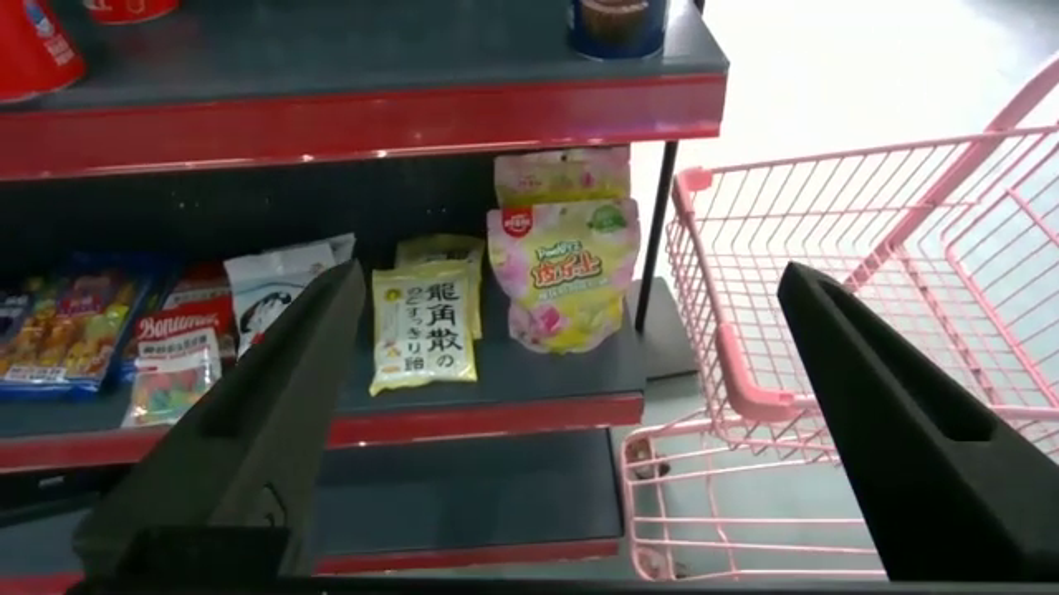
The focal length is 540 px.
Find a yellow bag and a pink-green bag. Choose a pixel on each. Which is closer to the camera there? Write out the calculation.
Yellow bag: pixel (421, 323), depth: about 72.3 cm
Pink-green bag: pixel (563, 263), depth: about 62.2 cm
Compare the depths: 62.2 < 72.3
Answer: pink-green bag
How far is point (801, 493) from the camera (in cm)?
111.0
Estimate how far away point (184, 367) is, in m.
0.68
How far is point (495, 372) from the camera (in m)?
0.70
